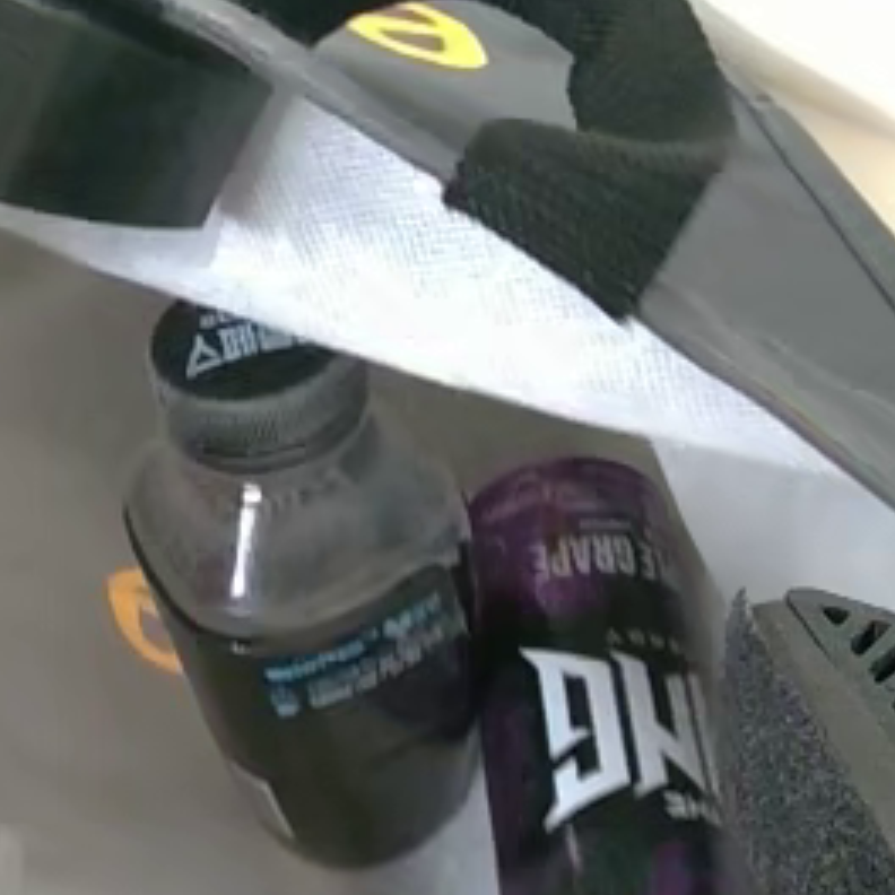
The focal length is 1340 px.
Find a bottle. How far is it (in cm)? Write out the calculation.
Pixel: (303, 544)
Endpoints: (167, 629), (462, 509)
Size in pixels = √((462 - 167)² + (629 - 509)²) = 318 px
Actual size ≈ 6.7 cm
Depth = focal length · actual size / size in pixels = 1340 · 6.7 / 318 = 28.2 cm
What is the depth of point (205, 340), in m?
0.245
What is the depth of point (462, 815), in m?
0.359
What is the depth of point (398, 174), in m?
0.180
